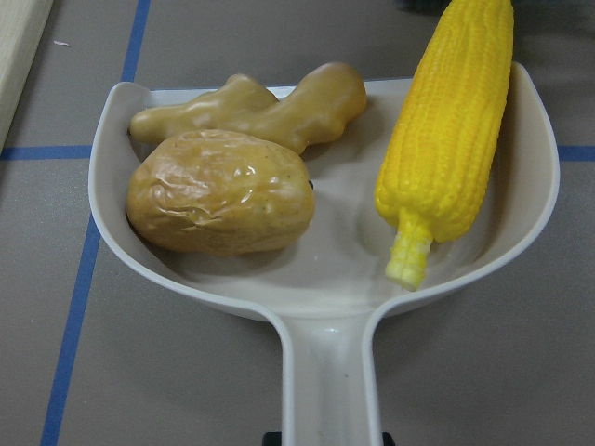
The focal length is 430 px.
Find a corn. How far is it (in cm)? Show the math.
Location: (434, 169)
Endpoints: (395, 126), (493, 154)
Span in pixels = √((493 - 395)² + (154 - 126)²) = 102 px
Real span ≈ 4.6 cm
Distance from the camera = focal length × real span / span in pixels = 430 × 4.6 / 102 = 19.4 cm
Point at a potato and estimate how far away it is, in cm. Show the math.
Location: (219, 192)
Endpoints: (129, 183), (314, 203)
Span in pixels = √((314 - 129)² + (203 - 183)²) = 186 px
Real span ≈ 8.5 cm
Distance from the camera = focal length × real span / span in pixels = 430 × 8.5 / 186 = 19.7 cm
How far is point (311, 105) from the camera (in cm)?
22.0
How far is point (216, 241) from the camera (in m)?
0.195
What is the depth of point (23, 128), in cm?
30.4
